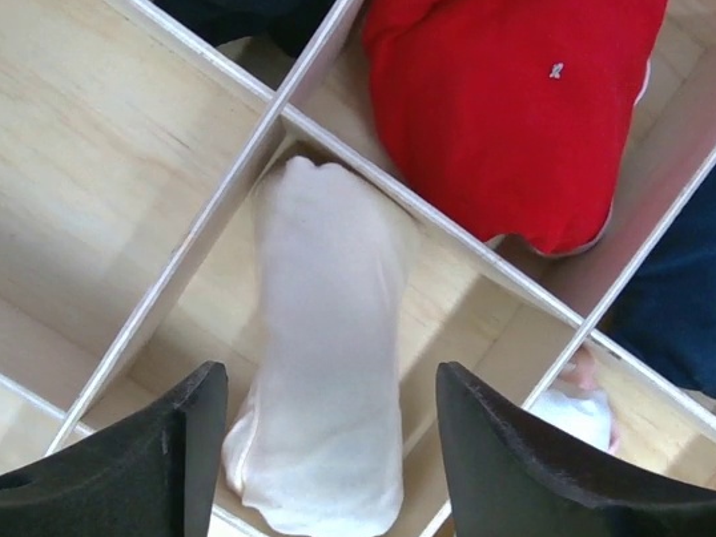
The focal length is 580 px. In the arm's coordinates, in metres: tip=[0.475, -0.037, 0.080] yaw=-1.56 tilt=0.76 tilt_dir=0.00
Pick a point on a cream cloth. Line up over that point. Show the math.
Cream cloth: at (313, 439)
Where the gripper would land: (332, 358)
Error right in the image ≈ -0.005 m
Error up in the image ≈ -0.024 m
Image right, in the arm's axes = (cos(yaw), sin(yaw)) = (cos(-1.56), sin(-1.56)) = (0.011, -1.000)
Image up, in the arm's axes = (-sin(yaw), cos(yaw)) = (1.000, 0.011)
Move = error right × image right + error up × image up = -0.005 × (0.011, -1.000) + (-0.024) × (1.000, 0.011) = (-0.024, 0.005) m
New position = tip + move = (0.475, -0.037) + (-0.024, 0.005) = (0.451, -0.032) m
Length of the move = √((-0.024)² + 0.005²) = 0.025 m
Already lined up (within 0.02 m)? 0.025 ≥ 0.02, so no
